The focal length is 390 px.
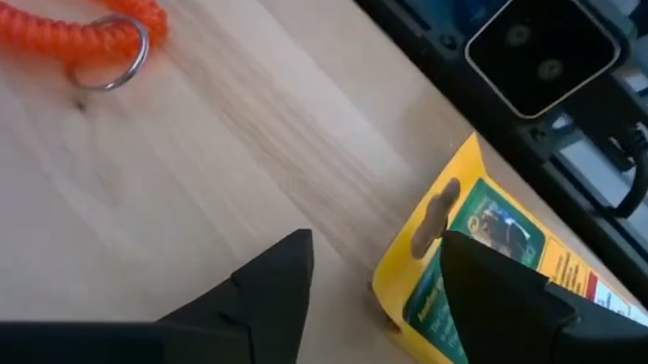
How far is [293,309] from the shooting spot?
83mm

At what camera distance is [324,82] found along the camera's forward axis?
5.60 inches

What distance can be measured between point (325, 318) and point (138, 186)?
0.198 ft

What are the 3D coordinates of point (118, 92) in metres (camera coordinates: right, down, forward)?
(-0.058, -0.026, 0.111)

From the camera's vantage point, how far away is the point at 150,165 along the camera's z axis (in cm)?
10.5

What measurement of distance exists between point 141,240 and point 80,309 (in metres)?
0.019

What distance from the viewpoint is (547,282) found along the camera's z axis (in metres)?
0.073

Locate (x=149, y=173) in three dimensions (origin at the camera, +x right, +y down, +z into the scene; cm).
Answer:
(-4.6, -0.2, 10.4)

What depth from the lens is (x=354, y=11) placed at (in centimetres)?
16.7

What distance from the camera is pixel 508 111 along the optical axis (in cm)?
16.0

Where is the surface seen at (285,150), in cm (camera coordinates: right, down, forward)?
(-1.2, -1.0, 12.3)

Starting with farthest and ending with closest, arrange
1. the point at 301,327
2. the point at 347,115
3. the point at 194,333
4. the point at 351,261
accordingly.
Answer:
1. the point at 347,115
2. the point at 351,261
3. the point at 301,327
4. the point at 194,333

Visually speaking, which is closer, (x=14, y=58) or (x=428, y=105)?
(x=14, y=58)

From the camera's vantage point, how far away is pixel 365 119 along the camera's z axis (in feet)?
0.464

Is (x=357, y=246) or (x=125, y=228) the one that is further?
(x=357, y=246)

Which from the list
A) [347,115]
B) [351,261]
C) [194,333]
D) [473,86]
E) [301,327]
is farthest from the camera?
[473,86]

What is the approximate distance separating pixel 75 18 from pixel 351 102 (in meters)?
0.090

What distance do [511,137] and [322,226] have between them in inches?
4.00

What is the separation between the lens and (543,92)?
0.146 metres

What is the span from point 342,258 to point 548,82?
105 millimetres

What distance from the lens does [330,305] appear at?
4.19 inches

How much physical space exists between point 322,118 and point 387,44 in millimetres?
57
